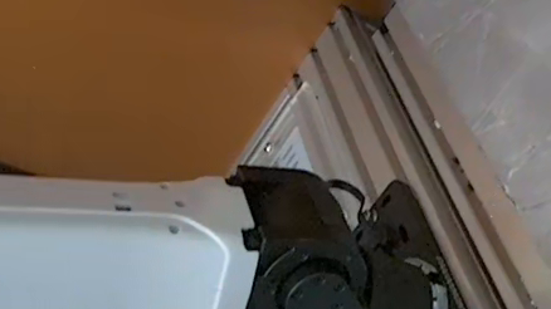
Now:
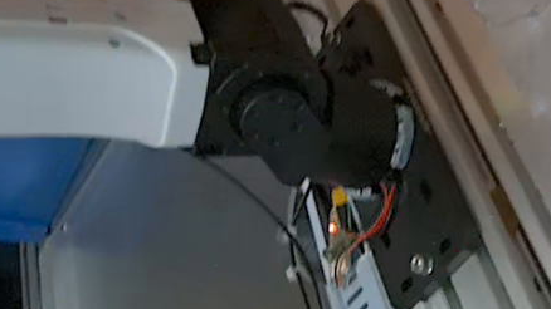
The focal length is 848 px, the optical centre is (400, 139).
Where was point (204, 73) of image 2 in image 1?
[254, 257]
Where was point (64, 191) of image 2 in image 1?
out of view
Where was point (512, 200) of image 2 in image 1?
out of view
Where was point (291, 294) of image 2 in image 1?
out of view
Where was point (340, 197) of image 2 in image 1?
out of view
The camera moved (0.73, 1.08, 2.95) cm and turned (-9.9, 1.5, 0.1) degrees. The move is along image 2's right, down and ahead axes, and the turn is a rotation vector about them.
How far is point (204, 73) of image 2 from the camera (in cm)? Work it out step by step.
In image 1: (254, 257)
Lens distortion: small, but non-square pixels can throw off triangulation
Depth ~ 40.7 cm
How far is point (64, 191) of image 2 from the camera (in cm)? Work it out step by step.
In image 1: out of view, so can't triangulate
Depth ~ 89.5 cm
